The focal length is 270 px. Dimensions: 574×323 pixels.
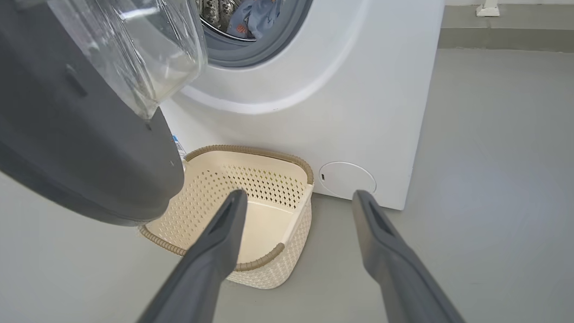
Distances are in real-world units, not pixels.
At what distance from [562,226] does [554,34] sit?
724 millimetres

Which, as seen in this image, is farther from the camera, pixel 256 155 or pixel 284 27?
pixel 256 155

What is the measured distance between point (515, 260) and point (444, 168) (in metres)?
0.207

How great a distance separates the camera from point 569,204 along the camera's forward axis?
0.434m

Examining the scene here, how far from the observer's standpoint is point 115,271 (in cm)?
52.2

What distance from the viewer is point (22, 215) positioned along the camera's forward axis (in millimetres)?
711

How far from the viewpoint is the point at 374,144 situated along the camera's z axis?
15.37 inches

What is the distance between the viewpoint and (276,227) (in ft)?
1.724

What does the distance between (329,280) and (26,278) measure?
2.102ft

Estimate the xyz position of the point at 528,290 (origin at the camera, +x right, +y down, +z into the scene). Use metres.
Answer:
(0.342, 0.183, 0.360)

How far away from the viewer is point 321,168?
1.558ft

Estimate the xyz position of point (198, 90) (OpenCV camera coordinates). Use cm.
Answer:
(-15.9, -12.8, 47.5)

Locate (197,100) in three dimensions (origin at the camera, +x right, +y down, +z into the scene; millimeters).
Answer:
(-160, -109, 475)

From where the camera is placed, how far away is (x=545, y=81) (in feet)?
2.256

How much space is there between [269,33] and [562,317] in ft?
1.772

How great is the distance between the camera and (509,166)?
1.691 ft

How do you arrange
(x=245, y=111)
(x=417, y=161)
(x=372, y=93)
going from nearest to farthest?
1. (x=372, y=93)
2. (x=245, y=111)
3. (x=417, y=161)

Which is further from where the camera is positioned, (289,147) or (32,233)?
(32,233)

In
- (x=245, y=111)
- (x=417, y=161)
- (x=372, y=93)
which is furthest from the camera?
(x=417, y=161)

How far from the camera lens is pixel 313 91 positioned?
1.204 ft

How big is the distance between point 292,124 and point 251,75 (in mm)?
100

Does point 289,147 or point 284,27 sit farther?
point 289,147

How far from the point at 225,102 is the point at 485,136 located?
22.68 inches
